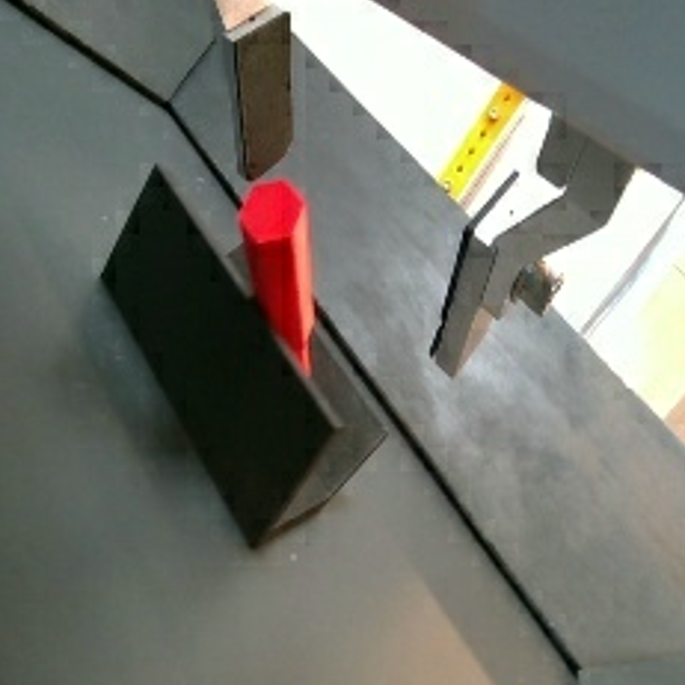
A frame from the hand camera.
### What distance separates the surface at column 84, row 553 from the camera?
About 0.120 m from the camera.

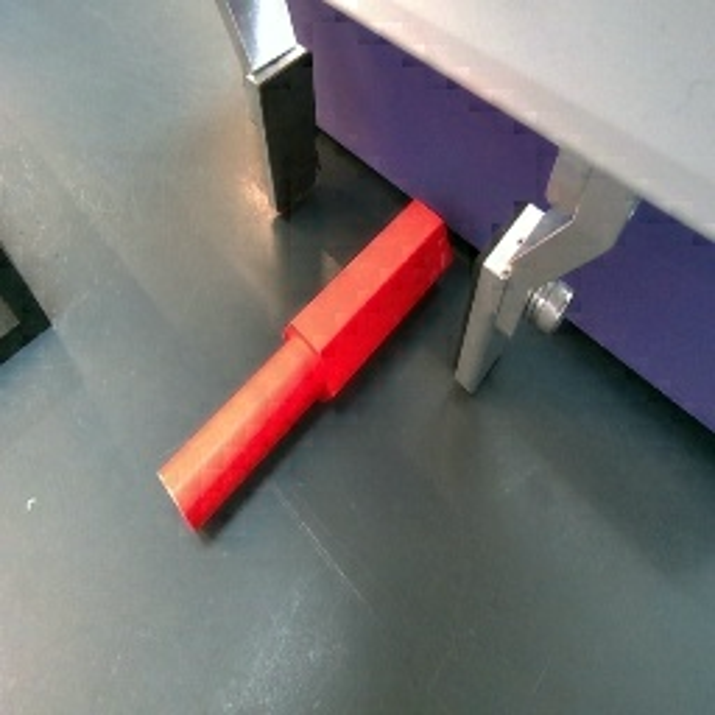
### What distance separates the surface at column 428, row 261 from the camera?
About 0.140 m from the camera.

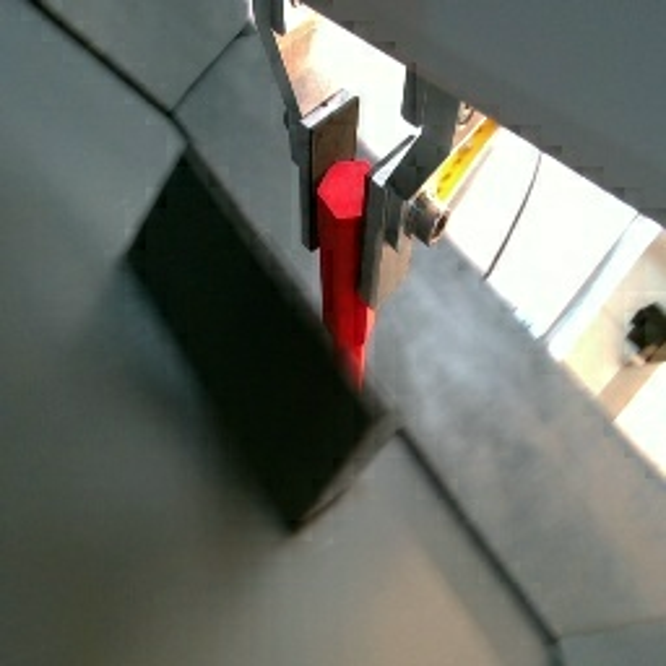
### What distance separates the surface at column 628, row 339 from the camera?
About 4.405 m from the camera.

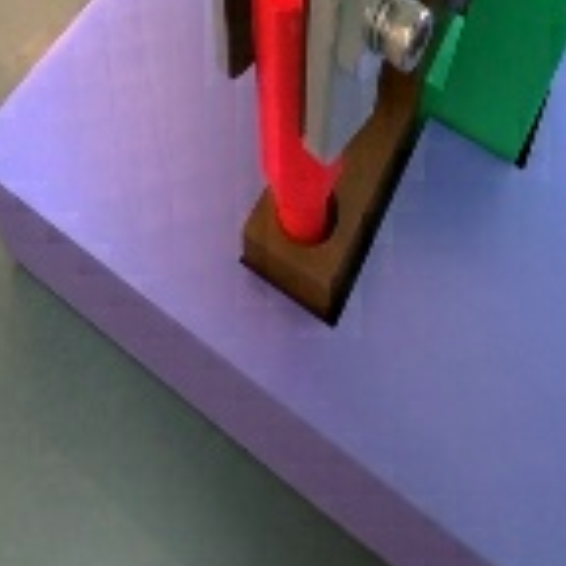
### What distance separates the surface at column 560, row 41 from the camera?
About 0.178 m from the camera.

